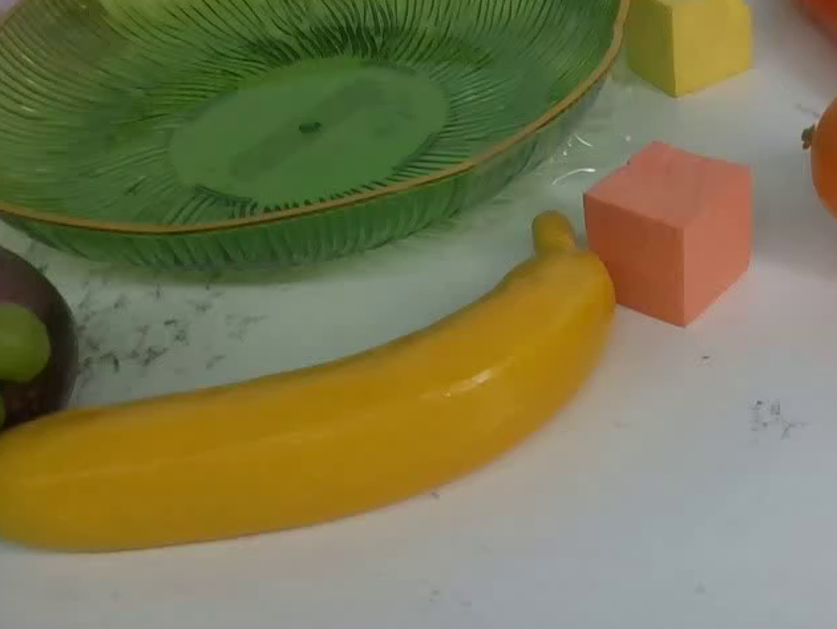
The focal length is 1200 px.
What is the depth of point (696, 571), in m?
0.276
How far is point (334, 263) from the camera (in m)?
0.385
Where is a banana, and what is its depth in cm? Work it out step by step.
Position in the image: (295, 431)
Edge pixels: (15, 543), (615, 301)
Span in the image = sqrt((615 - 15)^2 + (543 - 301)^2) = 647 px
True span ≈ 16.2 cm
Depth = focal length * true span / span in the image = 1200 * 16.2 / 647 = 30.0 cm
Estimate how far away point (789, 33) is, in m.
0.462
